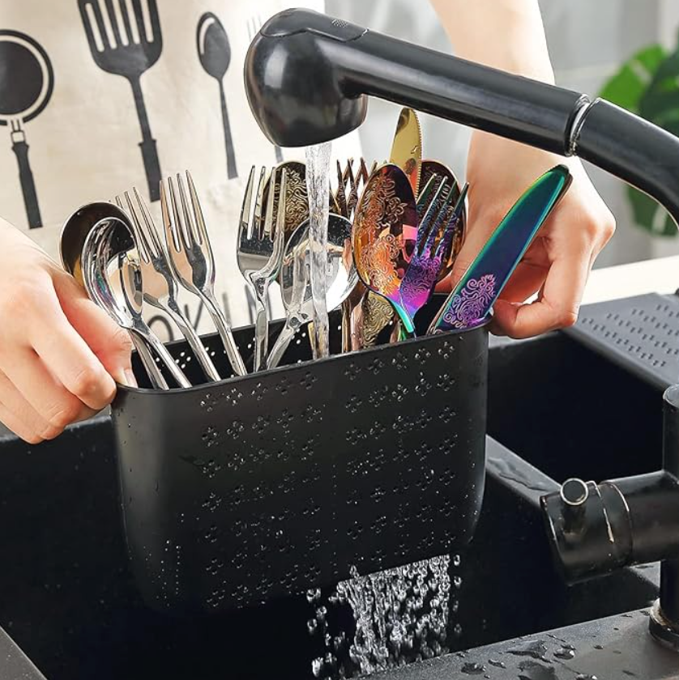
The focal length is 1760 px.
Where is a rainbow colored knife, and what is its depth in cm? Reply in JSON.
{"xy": [501, 254], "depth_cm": 91.8}
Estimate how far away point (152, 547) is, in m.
0.90
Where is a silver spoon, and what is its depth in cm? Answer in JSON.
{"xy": [75, 254], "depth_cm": 92.2}
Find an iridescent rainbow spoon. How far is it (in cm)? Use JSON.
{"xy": [386, 235], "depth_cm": 93.2}
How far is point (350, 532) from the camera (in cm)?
92.2
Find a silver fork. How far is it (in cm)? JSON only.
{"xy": [262, 250], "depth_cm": 95.3}
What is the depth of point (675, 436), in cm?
84.1
